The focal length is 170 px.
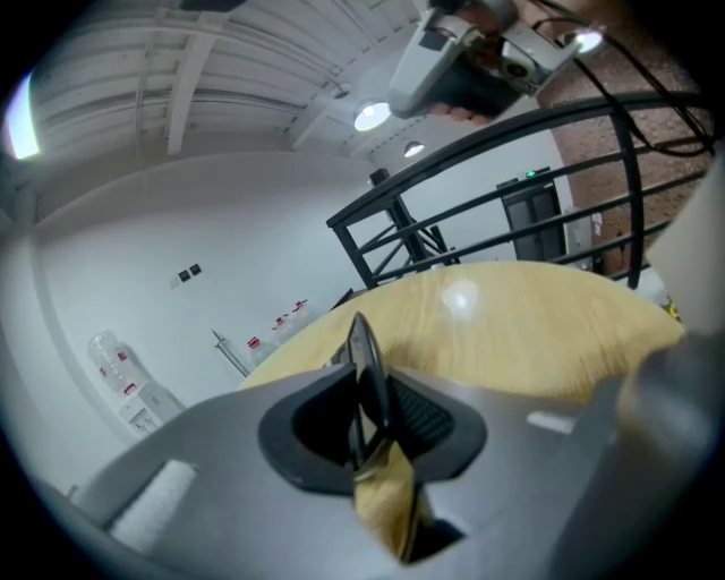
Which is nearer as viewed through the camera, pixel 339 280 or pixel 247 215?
pixel 247 215

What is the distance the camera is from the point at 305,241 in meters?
2.158

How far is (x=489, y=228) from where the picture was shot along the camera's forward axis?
3876 millimetres

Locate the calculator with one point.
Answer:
(366, 373)

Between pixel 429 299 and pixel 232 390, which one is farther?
pixel 232 390

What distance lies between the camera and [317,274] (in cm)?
222.2

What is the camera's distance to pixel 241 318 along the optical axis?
138.8 cm

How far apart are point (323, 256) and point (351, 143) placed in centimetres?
309.1

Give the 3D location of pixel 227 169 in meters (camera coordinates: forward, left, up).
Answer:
(1.390, 1.595, 1.351)

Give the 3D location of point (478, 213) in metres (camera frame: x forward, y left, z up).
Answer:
(3.844, -2.957, 1.958)

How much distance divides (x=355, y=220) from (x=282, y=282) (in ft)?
4.444

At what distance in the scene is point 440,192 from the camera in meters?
4.052

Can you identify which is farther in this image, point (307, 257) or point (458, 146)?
point (307, 257)

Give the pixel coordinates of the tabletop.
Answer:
[511, 330]

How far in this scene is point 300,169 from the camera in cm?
227.7

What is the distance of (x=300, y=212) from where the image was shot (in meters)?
2.171

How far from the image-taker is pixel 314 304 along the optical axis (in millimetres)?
2087

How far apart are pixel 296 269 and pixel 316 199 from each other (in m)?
1.244

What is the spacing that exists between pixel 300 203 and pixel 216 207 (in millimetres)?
1128
